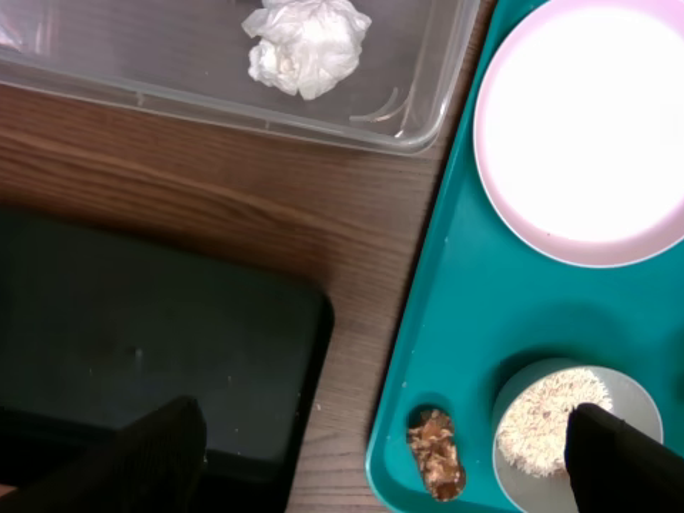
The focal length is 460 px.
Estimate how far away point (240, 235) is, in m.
0.331
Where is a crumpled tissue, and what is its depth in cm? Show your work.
Location: (304, 44)
Endpoints: (250, 50), (361, 50)
Size in the image = 361 - 250 = 111 px
Actual size ≈ 7.2 cm
Distance from the camera = focal length · actual size / size in the image = 460 · 7.2 / 111 = 29.8 cm
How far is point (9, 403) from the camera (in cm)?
33.9
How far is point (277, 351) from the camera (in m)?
0.345
